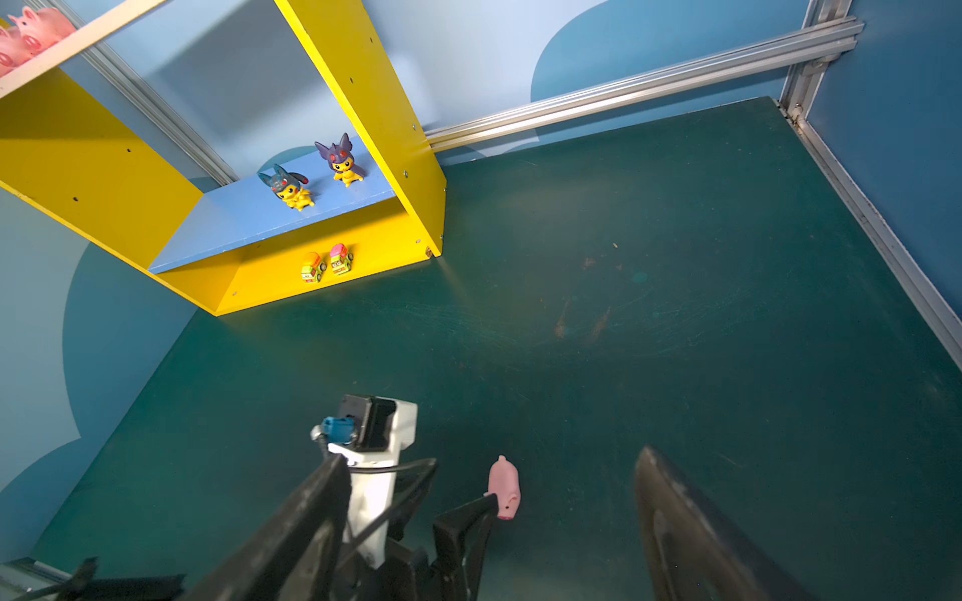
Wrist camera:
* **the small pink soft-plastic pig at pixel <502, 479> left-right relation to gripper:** right
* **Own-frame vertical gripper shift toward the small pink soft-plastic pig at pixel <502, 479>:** down
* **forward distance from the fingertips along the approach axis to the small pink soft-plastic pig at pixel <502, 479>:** 6.3 in
